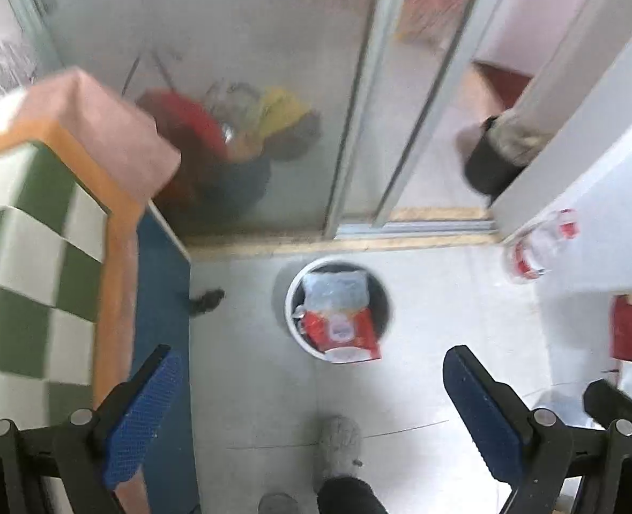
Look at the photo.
> How much distance separates the camera from the spot at x=483, y=21? Give it in inches. Digits only.
15.2
> I'd like the distance from the camera to the spot at x=244, y=32. Give it in inches. Digits only.
15.8
> How far does the camera sit from the spot at x=142, y=97? Give it in inches. Digits only.
19.0
